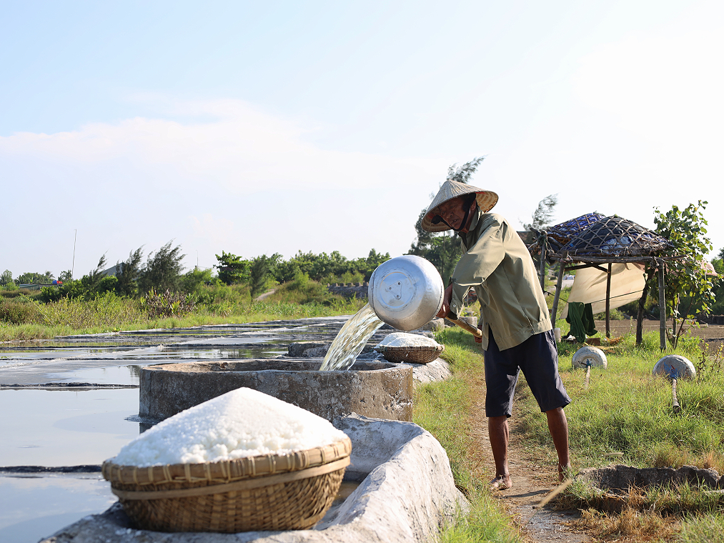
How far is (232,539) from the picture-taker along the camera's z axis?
1.60 meters

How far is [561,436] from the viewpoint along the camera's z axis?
3.48 meters

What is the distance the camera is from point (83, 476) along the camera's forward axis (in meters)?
2.97

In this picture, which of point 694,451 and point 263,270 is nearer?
point 694,451

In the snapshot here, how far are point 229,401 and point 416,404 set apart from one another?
12.5 ft

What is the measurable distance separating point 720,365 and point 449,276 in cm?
2379

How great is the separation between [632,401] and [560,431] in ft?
6.11

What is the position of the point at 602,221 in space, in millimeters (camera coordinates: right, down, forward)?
(4017, -839, 9933)

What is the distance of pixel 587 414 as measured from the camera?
4809 millimetres

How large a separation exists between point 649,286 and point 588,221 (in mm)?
2172

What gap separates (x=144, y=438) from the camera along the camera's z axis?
1.73 metres

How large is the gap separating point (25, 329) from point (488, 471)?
12843mm

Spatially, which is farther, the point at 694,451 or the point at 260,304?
the point at 260,304

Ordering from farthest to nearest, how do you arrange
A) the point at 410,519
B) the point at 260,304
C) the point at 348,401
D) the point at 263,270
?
1. the point at 263,270
2. the point at 260,304
3. the point at 348,401
4. the point at 410,519

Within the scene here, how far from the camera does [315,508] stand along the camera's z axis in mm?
1798

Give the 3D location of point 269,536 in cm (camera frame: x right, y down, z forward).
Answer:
(-25, 72, 163)

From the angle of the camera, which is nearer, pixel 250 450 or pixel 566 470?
pixel 250 450

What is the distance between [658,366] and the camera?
6417 mm

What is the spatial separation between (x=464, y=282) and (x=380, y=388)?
1.23 m

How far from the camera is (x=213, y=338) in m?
13.0

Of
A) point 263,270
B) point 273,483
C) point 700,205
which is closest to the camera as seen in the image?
point 273,483

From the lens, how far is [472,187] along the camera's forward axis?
359cm

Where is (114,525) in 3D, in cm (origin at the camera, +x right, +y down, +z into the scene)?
(-66, 68, 161)
